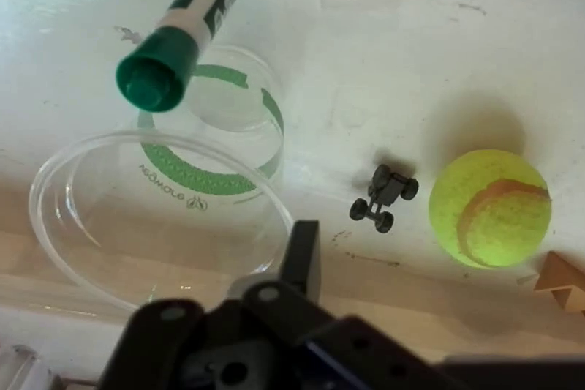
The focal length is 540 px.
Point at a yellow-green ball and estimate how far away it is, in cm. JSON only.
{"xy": [490, 198], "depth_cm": 25.6}
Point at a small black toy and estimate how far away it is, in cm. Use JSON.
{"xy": [393, 186], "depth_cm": 30.1}
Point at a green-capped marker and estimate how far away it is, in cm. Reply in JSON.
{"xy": [155, 70], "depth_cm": 14.3}
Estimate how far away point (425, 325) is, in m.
0.378
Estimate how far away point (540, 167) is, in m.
0.307
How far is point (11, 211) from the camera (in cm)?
33.2
